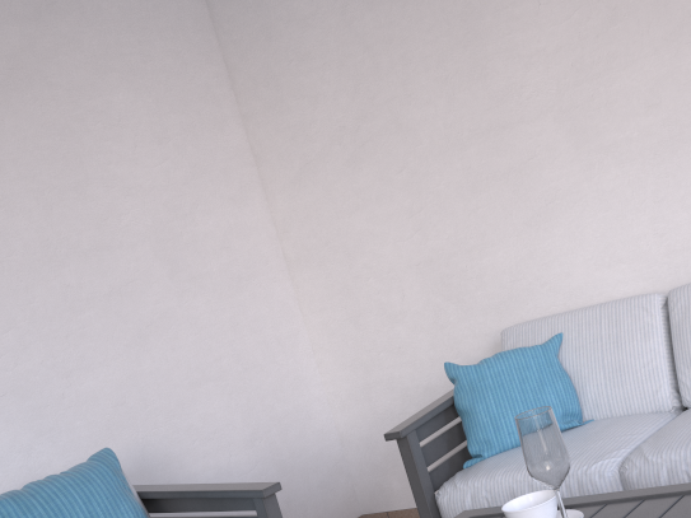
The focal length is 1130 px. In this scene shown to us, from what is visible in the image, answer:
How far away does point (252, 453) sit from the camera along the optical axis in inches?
177

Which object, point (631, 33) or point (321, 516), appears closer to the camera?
point (631, 33)

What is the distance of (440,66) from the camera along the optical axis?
4209mm

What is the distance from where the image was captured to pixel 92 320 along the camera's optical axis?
4.11 metres

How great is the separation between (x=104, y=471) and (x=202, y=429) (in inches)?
34.3

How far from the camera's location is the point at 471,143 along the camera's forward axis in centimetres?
419

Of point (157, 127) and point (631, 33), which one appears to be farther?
point (157, 127)

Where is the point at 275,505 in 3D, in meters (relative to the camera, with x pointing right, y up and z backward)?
(-0.20, -0.72, -3.34)

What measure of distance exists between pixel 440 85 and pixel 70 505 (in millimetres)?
1983

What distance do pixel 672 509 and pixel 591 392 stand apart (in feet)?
4.73

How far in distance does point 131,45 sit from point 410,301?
1.50m

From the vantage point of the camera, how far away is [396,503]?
4749 mm

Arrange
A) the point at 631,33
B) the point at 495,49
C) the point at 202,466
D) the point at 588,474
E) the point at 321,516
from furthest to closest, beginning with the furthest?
the point at 321,516 → the point at 202,466 → the point at 495,49 → the point at 631,33 → the point at 588,474

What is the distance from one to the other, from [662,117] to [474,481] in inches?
53.3

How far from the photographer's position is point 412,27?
14.0 feet

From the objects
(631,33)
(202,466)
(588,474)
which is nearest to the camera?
(588,474)

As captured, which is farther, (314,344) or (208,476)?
(314,344)

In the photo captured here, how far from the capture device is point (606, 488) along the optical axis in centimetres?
317

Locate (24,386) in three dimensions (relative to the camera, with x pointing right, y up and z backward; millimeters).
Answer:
(-1058, -421, -3855)

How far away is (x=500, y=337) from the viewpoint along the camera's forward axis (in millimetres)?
4265

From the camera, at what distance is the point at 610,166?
385cm

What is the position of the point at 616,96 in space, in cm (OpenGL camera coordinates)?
(92, 56, -379)

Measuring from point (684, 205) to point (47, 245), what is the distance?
7.21ft
